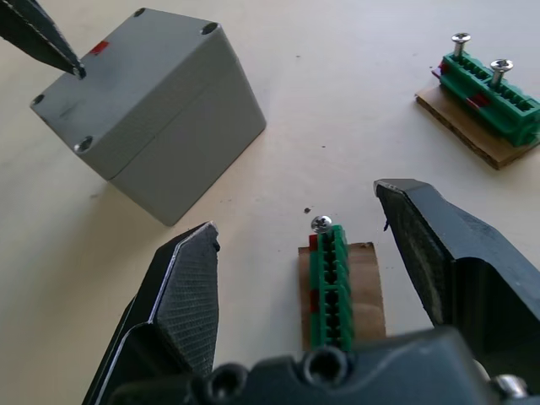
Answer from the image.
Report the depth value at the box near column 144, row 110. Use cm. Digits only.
13.1
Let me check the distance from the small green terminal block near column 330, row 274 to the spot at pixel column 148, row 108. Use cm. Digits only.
9.5
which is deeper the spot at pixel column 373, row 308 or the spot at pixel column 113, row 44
spot at pixel column 113, row 44
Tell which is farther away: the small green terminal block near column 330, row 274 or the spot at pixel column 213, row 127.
spot at pixel column 213, row 127
